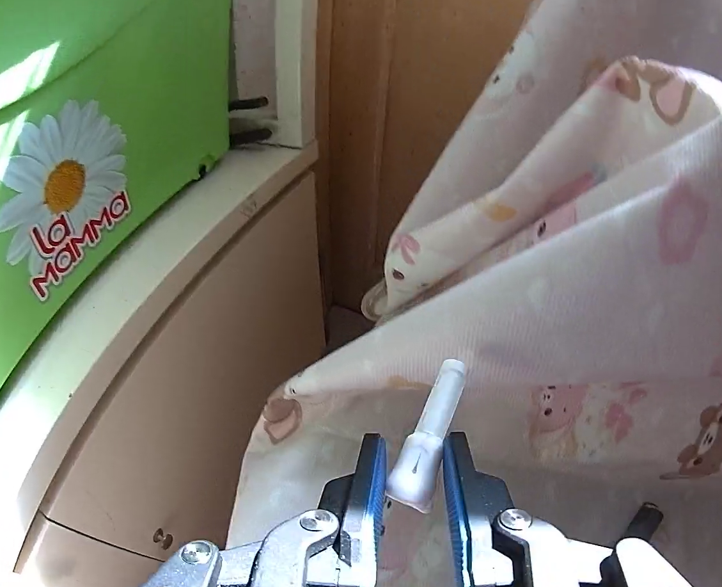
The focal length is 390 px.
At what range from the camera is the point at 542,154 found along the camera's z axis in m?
0.153

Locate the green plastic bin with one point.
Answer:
(62, 128)

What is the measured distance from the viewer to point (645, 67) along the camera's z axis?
0.108 m

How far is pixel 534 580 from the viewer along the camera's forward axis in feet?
0.166

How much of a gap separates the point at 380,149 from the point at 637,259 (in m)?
0.516

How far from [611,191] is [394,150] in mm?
484

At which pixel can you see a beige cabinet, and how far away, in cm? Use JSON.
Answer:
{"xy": [171, 377], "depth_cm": 29.9}

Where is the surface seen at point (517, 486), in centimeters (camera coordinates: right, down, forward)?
(8.4, 10.4, 18.2)

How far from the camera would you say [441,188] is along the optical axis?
0.228 meters

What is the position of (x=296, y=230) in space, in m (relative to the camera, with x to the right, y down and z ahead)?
(-0.076, -0.074, 0.453)

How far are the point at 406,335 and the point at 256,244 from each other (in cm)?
26.3

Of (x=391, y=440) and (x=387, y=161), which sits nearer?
(x=391, y=440)

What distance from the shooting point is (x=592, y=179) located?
5.78 inches

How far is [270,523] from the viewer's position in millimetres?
171

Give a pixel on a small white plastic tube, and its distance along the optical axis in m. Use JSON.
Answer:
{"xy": [430, 435], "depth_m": 0.120}

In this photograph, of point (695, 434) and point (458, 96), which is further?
point (458, 96)

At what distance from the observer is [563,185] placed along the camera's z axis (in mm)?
154

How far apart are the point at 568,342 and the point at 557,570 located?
0.088 meters

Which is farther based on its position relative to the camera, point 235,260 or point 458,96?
point 458,96

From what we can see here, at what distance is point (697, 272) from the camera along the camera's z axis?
0.092 m
